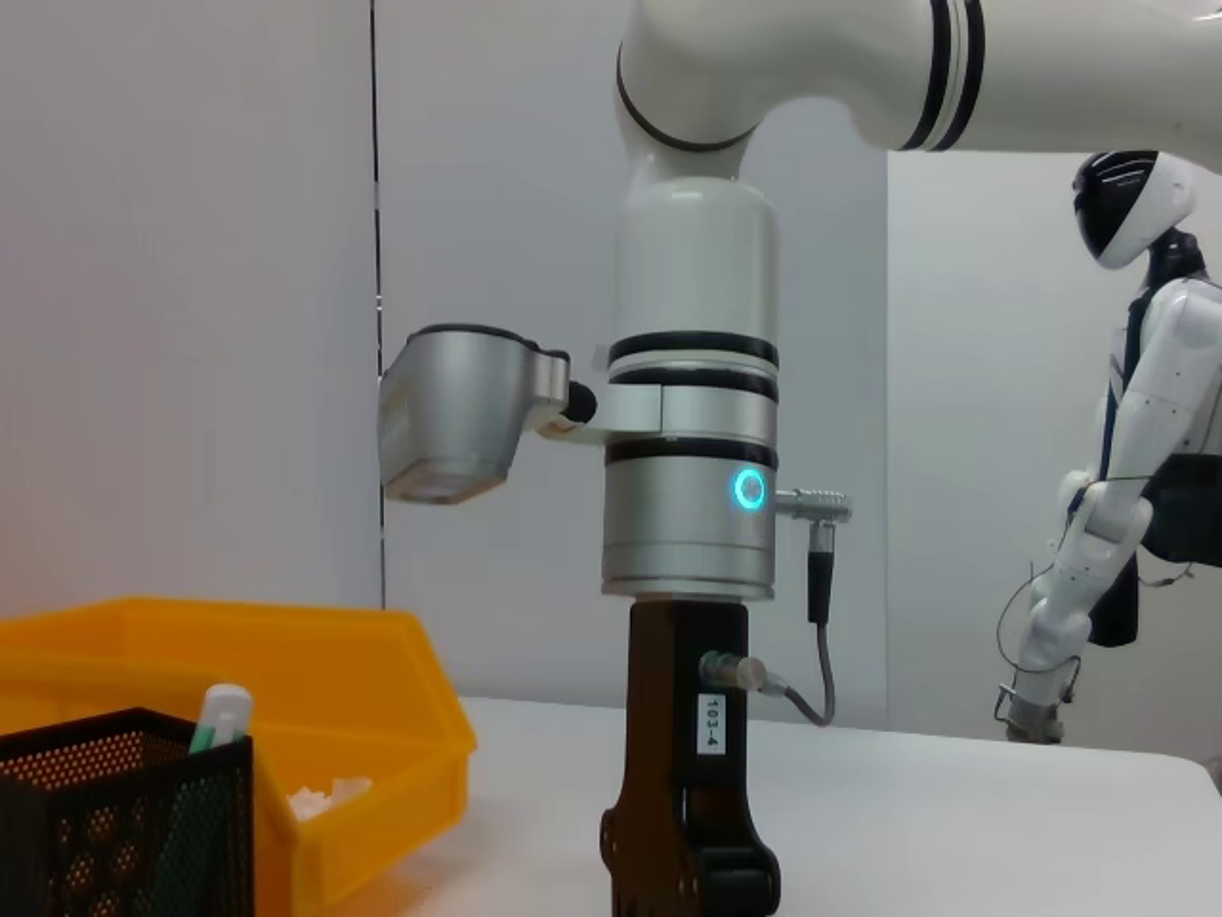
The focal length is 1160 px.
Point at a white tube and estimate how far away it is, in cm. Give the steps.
Position in the image: (222, 713)
Edges: (216, 746), (234, 684)
Size in the image = √((234 − 216)² + (746 − 684)²) = 65 px
Physical size ≈ 2.1 cm
Distance = focal length × physical size / size in the image = 1160 × 2.1 / 65 = 37.5 cm
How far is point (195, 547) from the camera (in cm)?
73.2
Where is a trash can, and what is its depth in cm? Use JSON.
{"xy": [289, 709], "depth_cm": 59.1}
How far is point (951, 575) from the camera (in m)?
2.379
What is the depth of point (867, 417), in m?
0.836
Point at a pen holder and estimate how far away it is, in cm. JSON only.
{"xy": [115, 824], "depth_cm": 35.3}
